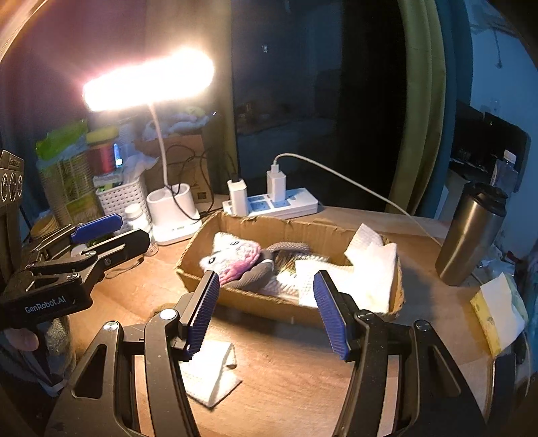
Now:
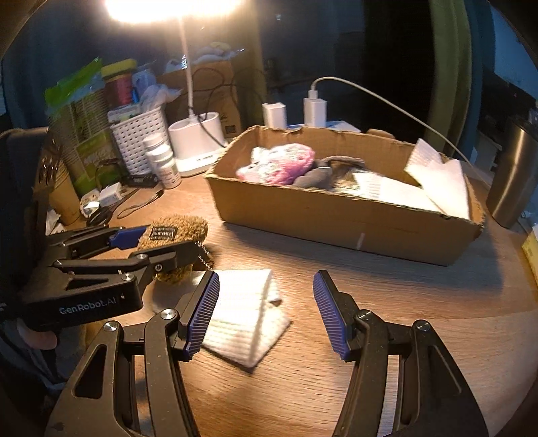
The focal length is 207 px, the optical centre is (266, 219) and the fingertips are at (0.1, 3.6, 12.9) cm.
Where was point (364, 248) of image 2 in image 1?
[297, 323]
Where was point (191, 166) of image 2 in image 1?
[166, 236]
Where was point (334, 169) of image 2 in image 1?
[279, 257]
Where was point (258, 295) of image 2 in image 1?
[220, 361]
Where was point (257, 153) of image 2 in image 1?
[218, 238]
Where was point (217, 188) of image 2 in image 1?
[184, 278]
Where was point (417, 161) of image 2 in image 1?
[357, 245]
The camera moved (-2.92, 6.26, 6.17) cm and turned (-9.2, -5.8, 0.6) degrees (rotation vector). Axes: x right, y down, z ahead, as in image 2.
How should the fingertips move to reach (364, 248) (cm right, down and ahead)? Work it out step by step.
In image 1: (297, 323)
Lens distortion: too large to triangulate
Estimated depth ≈ 17.6 cm
Right of the camera ≈ 9.2 cm
Down from the camera ≈ 2.7 cm
From the fingertips = (right, down, depth) − fingertips = (9.2, 2.7, 17.6) − (0.1, 3.6, 12.9) = (9.1, -0.9, 4.7) cm
Between the fingers? no
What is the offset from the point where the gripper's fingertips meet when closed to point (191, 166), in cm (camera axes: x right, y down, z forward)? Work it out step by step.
In image 1: (166, 236)
Lens distortion: too large to triangulate
Estimated depth ≈ 31.7 cm
Right of the camera ≈ -12.4 cm
Down from the camera ≈ -8.8 cm
From the fingertips = (right, down, depth) − fingertips = (-12.4, -8.8, 31.7) − (0.1, 3.6, 12.9) = (-12.5, -12.4, 18.8) cm
Between the fingers? no
